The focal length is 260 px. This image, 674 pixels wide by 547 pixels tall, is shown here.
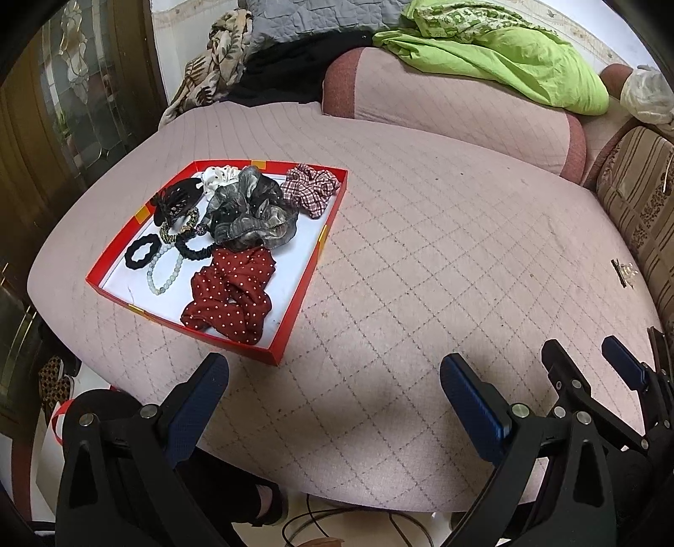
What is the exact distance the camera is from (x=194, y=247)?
0.257 metres

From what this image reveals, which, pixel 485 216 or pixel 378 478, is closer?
pixel 378 478

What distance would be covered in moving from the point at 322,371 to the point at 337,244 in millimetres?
138

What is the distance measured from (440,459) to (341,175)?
33.3cm

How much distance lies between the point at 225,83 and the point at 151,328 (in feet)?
2.744

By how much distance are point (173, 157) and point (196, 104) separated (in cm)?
39.6

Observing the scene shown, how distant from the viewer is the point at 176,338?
19.9 centimetres

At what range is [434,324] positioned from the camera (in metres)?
0.215

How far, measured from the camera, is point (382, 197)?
0.332 metres

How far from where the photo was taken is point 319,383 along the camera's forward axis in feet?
0.605

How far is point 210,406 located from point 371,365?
0.133m

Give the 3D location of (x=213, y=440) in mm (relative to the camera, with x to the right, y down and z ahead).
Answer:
(-93, 123, 155)

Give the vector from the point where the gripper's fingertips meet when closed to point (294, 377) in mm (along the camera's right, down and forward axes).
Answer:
(-31, 39, 56)

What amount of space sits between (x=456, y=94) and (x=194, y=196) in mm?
620

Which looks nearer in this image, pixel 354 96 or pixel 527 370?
pixel 527 370

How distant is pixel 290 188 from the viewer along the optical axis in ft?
0.935

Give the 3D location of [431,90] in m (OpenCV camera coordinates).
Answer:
(0.237, -0.469, 0.475)

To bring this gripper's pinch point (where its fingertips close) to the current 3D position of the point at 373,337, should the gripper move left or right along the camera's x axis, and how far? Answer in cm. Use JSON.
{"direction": "right", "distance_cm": 3.2}

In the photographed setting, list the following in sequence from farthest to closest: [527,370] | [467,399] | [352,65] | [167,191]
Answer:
1. [352,65]
2. [167,191]
3. [527,370]
4. [467,399]

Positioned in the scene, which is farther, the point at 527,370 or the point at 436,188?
the point at 436,188

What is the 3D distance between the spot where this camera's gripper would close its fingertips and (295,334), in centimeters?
8.4

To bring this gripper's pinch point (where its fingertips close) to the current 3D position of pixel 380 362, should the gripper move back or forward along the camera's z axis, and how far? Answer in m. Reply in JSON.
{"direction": "forward", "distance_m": 0.062}

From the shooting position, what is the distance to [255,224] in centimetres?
21.4

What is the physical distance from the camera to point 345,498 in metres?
0.134

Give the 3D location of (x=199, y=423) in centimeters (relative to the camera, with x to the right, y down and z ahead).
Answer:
(-4.9, 5.1, 7.3)

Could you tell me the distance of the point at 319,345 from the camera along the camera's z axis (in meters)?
0.202

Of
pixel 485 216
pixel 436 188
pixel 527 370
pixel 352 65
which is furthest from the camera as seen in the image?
pixel 352 65
